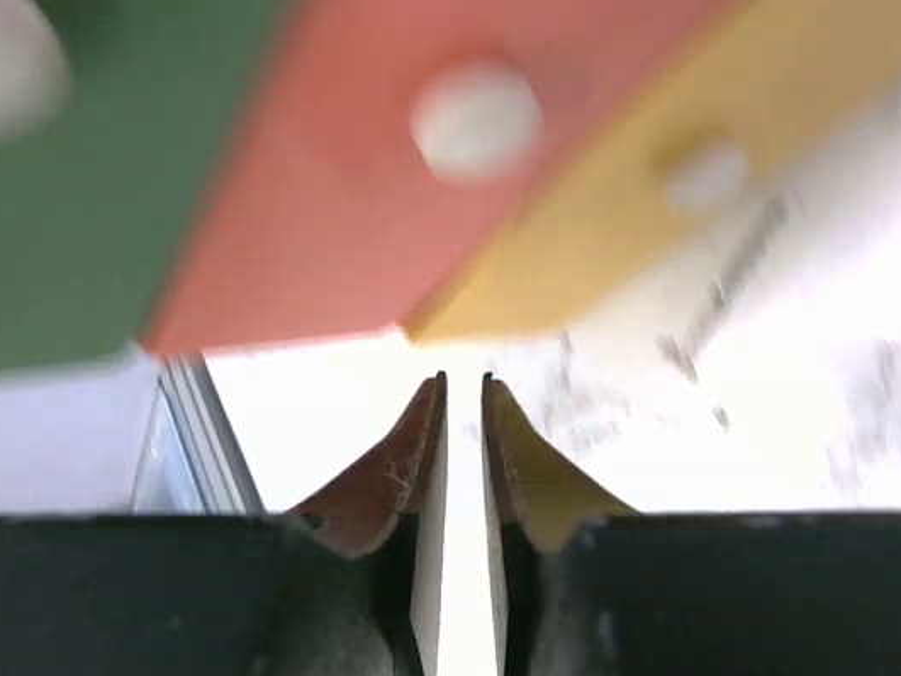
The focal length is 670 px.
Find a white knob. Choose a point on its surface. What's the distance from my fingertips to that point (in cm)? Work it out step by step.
Where the fingertips would meet: at (464, 393), depth ≈ 14.9 cm
White knob: at (474, 121), depth ≈ 10.7 cm
Forward = object depth - fingertip depth = 10.7 - 14.9 = -4.2 cm
Right of the fingertips ≈ 0.2 cm
Down from the fingertips ≈ -5.0 cm
Total distance = √(forward² + right² + down²) = √((-4.2)² + 0.2² + (-5.0)²) = 6.5 cm
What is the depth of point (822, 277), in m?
0.178
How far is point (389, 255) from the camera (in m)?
0.150
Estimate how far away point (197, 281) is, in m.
0.128
